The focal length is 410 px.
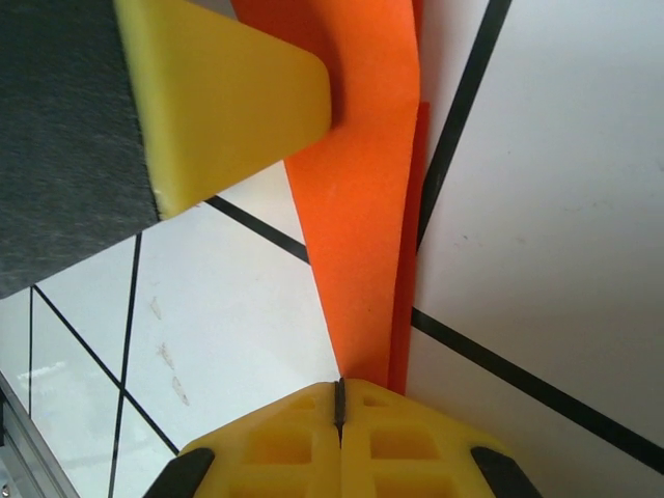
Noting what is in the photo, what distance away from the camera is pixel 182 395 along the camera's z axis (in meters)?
0.148

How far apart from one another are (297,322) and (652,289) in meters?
0.075

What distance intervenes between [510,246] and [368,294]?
31 millimetres

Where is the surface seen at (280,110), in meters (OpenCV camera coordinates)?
(-0.009, -0.026, 0.074)

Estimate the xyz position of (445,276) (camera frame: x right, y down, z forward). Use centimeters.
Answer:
(2.3, 0.5, 8.2)

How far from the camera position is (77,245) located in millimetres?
67

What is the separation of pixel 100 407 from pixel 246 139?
18.1cm

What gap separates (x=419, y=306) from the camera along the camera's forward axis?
8.7 cm

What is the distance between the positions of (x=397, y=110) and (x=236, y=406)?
0.330ft

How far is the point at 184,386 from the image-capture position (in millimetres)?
146

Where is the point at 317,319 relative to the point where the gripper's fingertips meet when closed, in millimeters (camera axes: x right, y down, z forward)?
(-6, -18, 11)

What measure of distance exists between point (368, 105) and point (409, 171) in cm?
1.6

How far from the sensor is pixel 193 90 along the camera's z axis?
0.206 feet

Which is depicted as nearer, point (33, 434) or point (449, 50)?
point (449, 50)

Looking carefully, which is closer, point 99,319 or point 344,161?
point 344,161

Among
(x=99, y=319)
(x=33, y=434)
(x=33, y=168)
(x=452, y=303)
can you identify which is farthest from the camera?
(x=33, y=434)

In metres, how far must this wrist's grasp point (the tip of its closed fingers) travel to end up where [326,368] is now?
0.013

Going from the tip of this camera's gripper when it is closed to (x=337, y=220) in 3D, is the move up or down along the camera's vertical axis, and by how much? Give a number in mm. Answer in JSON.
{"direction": "up", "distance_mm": 42}

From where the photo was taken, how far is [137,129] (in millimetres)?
62

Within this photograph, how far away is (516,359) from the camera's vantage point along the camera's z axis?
0.250 ft

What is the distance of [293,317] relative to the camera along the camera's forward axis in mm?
109

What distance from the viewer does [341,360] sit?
97mm

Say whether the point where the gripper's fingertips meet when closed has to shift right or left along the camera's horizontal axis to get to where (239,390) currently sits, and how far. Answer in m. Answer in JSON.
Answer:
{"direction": "left", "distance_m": 0.031}

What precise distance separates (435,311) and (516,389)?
0.021 metres

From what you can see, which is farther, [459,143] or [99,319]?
[99,319]

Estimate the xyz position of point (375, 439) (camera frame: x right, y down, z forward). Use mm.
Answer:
(7, 32, 70)

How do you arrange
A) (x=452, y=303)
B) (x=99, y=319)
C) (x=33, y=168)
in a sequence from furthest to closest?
(x=99, y=319) → (x=452, y=303) → (x=33, y=168)
